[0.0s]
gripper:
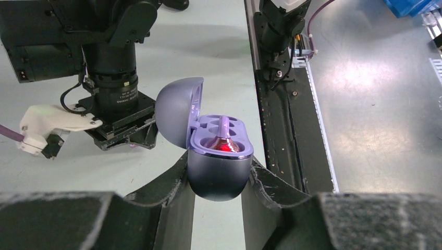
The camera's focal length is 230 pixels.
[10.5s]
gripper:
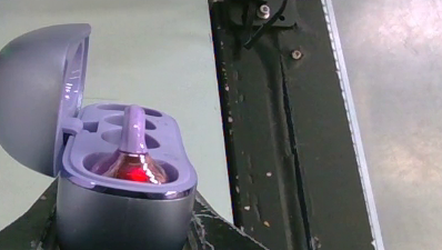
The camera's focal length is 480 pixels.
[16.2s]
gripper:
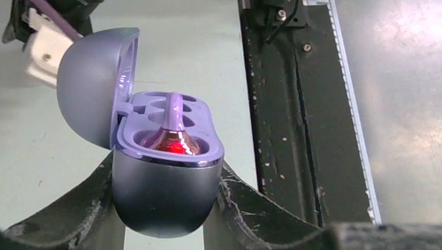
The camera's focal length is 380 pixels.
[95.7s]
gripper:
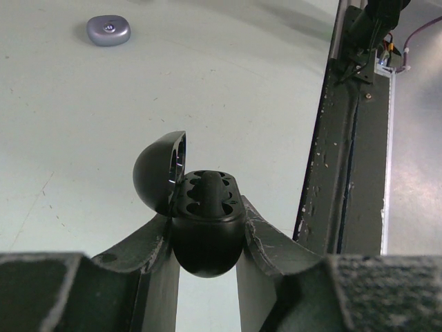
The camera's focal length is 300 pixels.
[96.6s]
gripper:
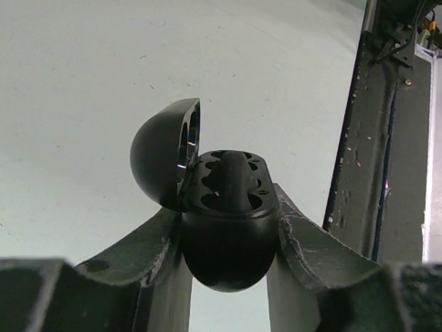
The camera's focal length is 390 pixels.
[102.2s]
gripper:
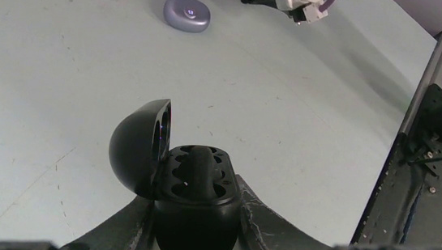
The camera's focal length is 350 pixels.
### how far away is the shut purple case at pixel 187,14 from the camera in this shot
45.7 centimetres

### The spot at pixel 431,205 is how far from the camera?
52.5 centimetres

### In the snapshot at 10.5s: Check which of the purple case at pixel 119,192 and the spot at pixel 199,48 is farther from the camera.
The spot at pixel 199,48

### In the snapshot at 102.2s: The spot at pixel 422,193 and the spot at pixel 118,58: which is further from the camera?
The spot at pixel 422,193

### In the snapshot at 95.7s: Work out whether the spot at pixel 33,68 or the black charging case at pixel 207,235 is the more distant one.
The spot at pixel 33,68

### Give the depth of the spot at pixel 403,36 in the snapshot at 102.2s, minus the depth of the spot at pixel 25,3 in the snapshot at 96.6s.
32.8 centimetres

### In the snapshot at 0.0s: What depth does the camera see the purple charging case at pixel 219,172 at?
8.6 centimetres

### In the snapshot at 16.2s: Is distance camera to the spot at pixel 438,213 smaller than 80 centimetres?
Yes

